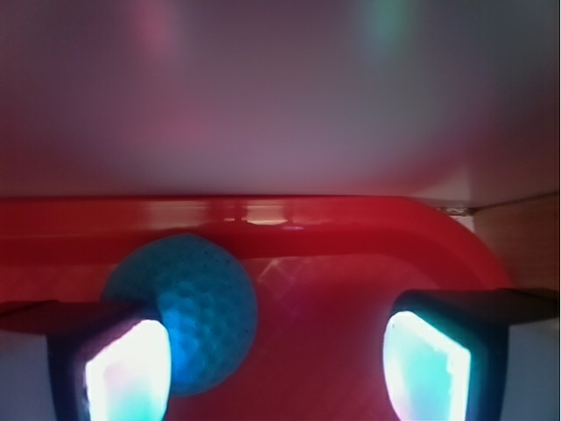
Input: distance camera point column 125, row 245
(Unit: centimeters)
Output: 10.6
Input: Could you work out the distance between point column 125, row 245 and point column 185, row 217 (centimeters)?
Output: 2.4
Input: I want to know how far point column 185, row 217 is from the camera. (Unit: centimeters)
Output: 10.8
